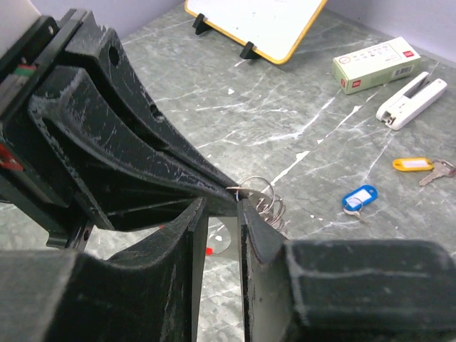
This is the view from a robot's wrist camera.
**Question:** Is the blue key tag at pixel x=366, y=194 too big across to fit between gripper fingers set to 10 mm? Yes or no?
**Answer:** yes

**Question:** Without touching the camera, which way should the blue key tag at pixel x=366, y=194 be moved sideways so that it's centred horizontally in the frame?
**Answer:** left

